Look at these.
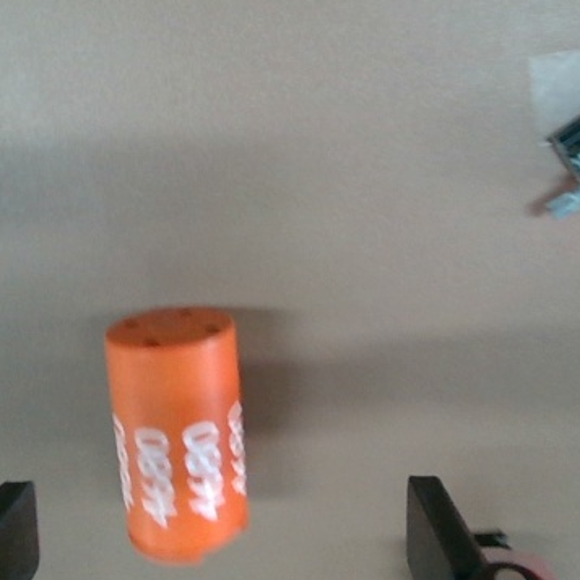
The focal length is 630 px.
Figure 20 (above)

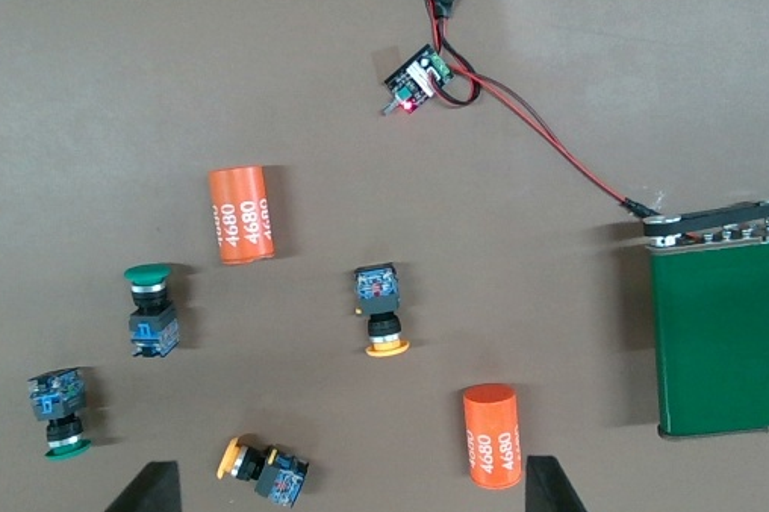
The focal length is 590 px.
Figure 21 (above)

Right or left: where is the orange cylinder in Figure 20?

left

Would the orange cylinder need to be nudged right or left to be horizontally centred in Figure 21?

right

